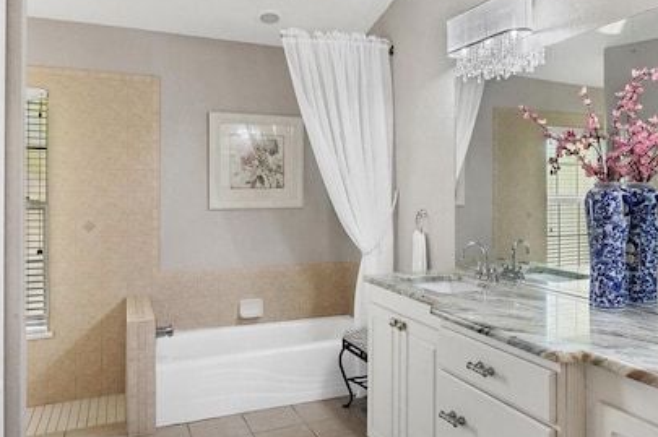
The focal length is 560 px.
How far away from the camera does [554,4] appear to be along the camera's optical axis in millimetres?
2464

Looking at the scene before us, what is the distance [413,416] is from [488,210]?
1.12 metres

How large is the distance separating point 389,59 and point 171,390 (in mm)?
2553

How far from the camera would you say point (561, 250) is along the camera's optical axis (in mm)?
2532

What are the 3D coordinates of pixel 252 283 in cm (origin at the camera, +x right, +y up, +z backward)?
(-57, -49, -441)

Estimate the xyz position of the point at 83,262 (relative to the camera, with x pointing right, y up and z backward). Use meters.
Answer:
(-1.65, -0.29, -4.04)

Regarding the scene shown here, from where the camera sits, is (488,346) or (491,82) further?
(491,82)

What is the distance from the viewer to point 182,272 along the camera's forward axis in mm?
4246

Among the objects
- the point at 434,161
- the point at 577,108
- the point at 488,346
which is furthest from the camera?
the point at 434,161

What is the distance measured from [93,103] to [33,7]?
26.6 inches

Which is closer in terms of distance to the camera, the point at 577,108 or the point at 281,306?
the point at 577,108

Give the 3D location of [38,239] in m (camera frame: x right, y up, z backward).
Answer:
(-1.91, -0.13, -3.97)

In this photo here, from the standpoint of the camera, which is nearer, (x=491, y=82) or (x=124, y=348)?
(x=491, y=82)

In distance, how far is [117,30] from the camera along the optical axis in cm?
404

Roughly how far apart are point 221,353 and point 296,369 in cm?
66

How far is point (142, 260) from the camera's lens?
415 centimetres

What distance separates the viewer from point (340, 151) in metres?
3.67

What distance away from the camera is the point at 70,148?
3969mm

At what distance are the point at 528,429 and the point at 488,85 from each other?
185cm

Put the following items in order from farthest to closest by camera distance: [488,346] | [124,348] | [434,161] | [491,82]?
[124,348] → [434,161] → [491,82] → [488,346]

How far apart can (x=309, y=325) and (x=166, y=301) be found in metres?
1.06

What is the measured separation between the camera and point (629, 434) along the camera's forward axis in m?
1.40

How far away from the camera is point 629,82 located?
210 cm
